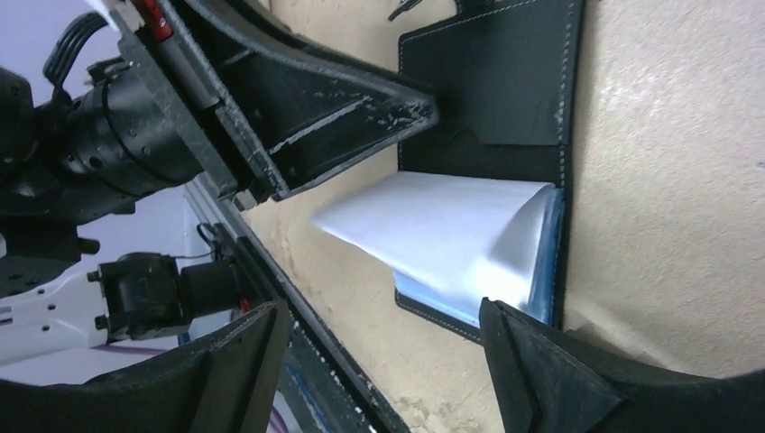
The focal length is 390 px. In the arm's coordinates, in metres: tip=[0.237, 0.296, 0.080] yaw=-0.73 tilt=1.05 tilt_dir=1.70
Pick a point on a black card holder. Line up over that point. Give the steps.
Black card holder: pixel (493, 56)
Spot straight below the gripper: (427, 279)
Error right in the picture: about -0.003 m
Error up in the picture: about 0.092 m
Picture right, in the arm's axes = (cos(yaw), sin(yaw)) = (cos(-0.73), sin(-0.73)) = (0.745, -0.667)
Picture up, in the arm's axes = (-sin(yaw), cos(yaw)) = (0.667, 0.745)
Move = error right * picture right + error up * picture up = -0.003 * (0.745, -0.667) + 0.092 * (0.667, 0.745) = (0.059, 0.071) m
Target = tip + move = (0.237, 0.296) + (0.059, 0.071) = (0.296, 0.367) m
Length of the move = sqrt(0.059^2 + 0.071^2) = 0.092 m
Lined up before moving (within 0.02 m)? 0.092 >= 0.02, so no
